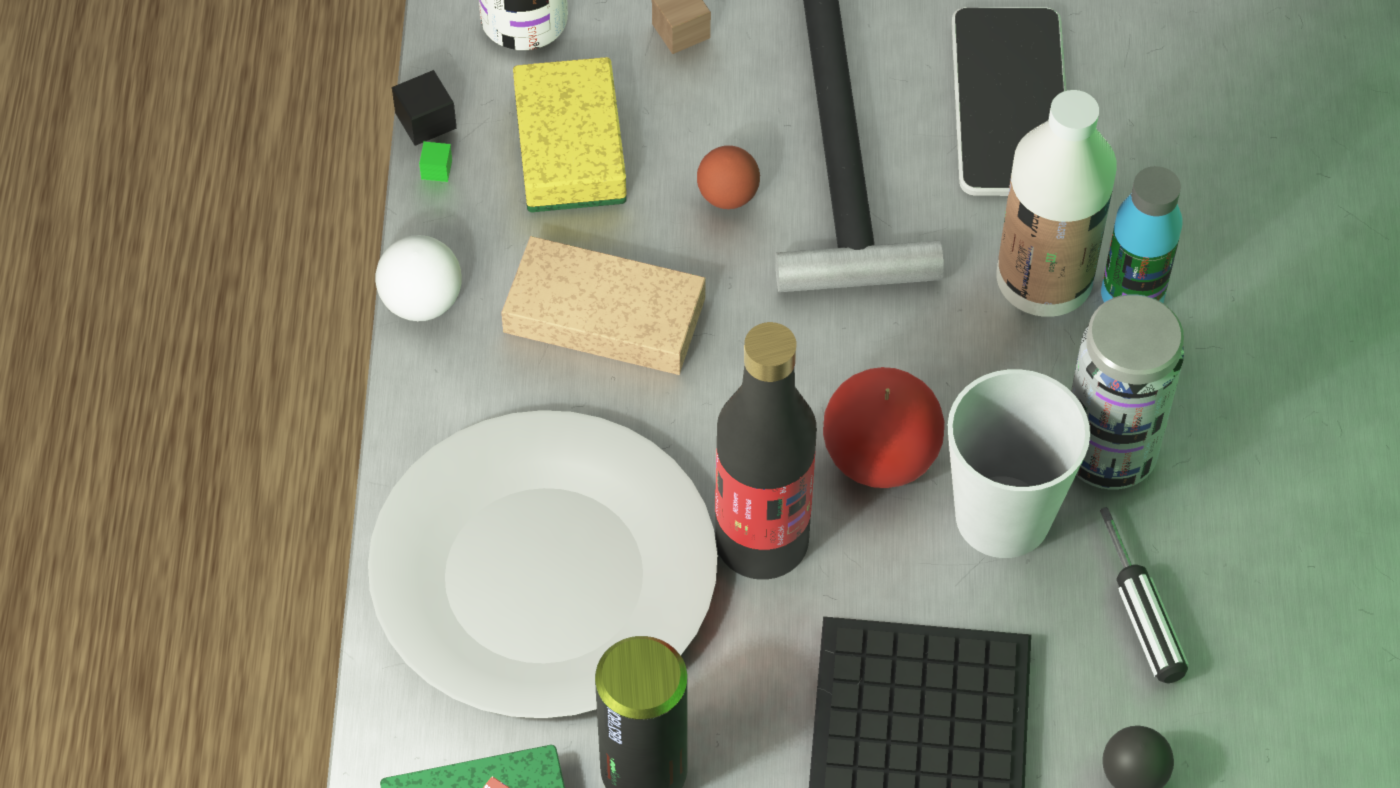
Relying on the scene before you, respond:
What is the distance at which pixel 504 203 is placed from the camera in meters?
2.07

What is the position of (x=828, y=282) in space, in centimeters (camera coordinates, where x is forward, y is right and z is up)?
(202.0, 8.6, 7.4)

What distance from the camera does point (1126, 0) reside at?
2.17 m

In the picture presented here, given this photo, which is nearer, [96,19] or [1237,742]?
[1237,742]

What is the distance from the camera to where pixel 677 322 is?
78.42 inches

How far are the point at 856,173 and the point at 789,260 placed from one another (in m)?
0.09

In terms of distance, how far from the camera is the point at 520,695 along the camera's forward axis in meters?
1.86

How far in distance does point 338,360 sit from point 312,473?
5.00 inches

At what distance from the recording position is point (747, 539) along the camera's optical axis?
74.02 inches

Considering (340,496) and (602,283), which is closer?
(602,283)

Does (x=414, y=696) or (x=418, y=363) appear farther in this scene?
(x=418, y=363)

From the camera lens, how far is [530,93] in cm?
208.3

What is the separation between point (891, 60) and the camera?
84.16 inches

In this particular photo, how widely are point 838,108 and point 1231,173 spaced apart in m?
0.27

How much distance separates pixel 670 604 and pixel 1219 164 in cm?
51.3

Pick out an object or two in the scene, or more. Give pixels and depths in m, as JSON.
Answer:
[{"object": "ball", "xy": [728, 177], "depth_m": 2.037}, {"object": "cube", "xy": [424, 107], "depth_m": 2.075}]

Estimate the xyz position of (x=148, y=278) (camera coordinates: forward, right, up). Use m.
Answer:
(2.975, -0.541, 0.113)

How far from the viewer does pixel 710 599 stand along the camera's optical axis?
1.89 m
